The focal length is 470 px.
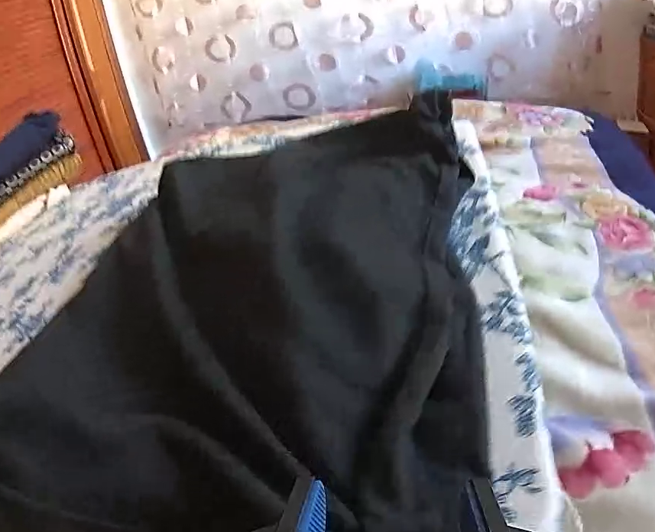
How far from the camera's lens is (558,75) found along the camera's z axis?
5.926ft

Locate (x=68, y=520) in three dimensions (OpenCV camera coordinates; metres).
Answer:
(-0.102, 0.087, 0.142)

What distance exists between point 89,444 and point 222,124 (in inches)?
92.35

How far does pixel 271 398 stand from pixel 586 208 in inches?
31.54

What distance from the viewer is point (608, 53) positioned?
1679mm

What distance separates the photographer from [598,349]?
0.488 meters

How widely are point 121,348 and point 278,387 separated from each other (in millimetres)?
100

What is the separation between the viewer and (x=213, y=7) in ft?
6.495

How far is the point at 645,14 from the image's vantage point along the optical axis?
5.036 feet

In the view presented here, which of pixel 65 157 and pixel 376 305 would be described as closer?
pixel 376 305

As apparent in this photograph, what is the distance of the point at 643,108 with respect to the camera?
1.676 m

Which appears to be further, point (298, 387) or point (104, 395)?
point (104, 395)

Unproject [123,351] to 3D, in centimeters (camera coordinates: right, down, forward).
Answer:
(-9.9, 3.6, 21.4)

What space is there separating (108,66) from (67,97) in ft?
3.453

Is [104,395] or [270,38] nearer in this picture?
[104,395]

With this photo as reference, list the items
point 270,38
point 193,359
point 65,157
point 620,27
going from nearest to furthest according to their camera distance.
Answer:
point 193,359, point 65,157, point 620,27, point 270,38

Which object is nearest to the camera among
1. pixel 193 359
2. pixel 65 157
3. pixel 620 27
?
pixel 193 359

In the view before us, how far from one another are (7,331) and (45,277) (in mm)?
70

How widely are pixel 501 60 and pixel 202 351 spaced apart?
6.784ft

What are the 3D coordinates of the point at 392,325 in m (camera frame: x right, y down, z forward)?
(0.025, 0.022, 0.179)

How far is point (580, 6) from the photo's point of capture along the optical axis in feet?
5.274

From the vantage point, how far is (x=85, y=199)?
0.537 meters

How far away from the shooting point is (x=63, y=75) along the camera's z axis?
1236 mm
